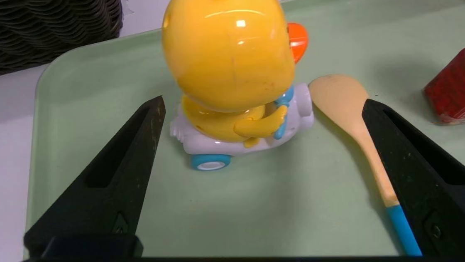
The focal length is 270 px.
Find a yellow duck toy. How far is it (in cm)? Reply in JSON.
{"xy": [230, 53], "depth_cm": 9.2}
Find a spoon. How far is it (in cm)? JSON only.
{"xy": [339, 95], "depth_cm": 19.3}
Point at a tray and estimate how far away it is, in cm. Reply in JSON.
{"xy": [289, 204], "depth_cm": 16.9}
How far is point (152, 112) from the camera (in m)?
0.109
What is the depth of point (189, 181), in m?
0.177
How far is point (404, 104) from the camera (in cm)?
19.8
